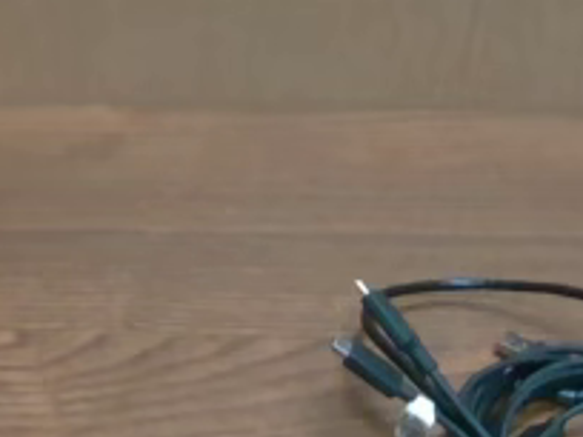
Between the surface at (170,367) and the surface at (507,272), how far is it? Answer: 17.5 cm
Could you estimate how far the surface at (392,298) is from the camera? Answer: 43.4 cm
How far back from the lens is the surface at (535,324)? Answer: 42.5 cm
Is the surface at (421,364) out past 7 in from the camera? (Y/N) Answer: Y
